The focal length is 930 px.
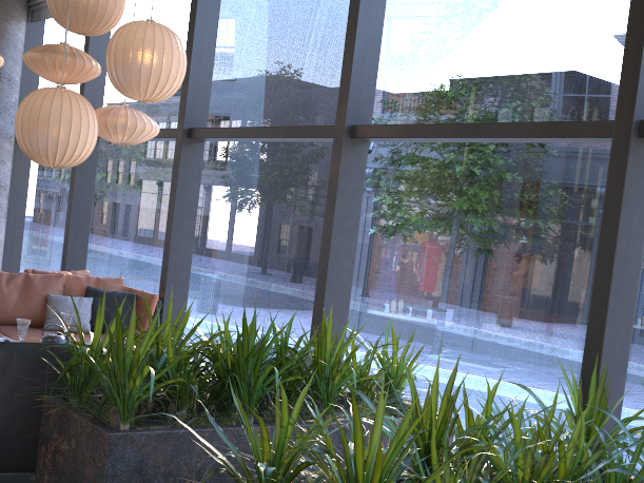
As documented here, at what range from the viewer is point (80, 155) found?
18.6 feet

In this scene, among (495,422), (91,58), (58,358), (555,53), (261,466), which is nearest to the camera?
(261,466)

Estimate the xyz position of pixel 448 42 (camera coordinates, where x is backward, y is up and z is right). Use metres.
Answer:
(-5.23, 1.11, 0.71)

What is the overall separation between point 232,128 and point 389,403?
9.34ft

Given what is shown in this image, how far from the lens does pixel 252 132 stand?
6.56 metres

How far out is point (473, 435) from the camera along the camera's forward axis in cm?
322

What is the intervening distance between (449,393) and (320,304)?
2.40 meters

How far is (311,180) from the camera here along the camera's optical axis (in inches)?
244

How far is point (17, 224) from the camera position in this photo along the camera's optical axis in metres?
10.5

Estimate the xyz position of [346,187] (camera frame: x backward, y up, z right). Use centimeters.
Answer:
(-566, 33, 15)

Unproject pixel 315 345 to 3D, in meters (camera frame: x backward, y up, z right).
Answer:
(-4.42, -0.49, -0.03)

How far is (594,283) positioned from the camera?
4013mm

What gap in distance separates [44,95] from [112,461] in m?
2.71

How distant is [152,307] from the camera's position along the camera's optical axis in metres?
7.25

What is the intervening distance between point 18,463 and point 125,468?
34.1 inches

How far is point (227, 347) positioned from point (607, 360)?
1.66m

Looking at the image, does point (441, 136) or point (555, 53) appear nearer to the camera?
point (555, 53)

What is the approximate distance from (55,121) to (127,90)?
44 centimetres

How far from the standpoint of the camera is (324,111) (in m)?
6.15

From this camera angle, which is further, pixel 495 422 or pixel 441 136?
pixel 441 136

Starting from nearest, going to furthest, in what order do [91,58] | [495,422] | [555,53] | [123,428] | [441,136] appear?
[495,422]
[123,428]
[555,53]
[441,136]
[91,58]

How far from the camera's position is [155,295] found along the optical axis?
7.26m

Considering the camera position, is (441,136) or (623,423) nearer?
(623,423)
